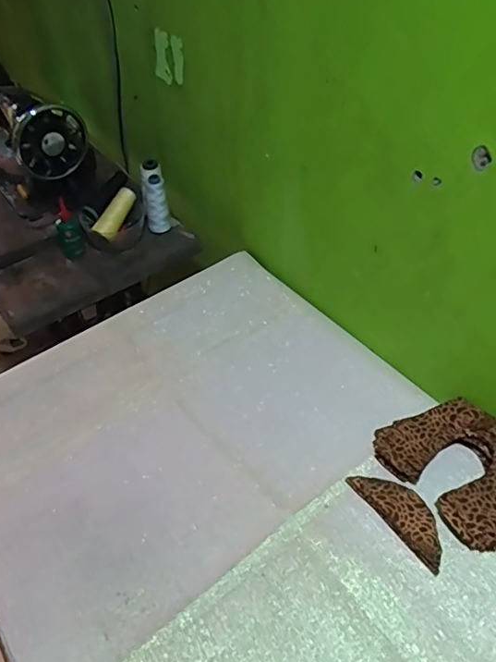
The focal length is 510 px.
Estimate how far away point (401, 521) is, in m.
0.595
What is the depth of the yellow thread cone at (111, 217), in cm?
97.8
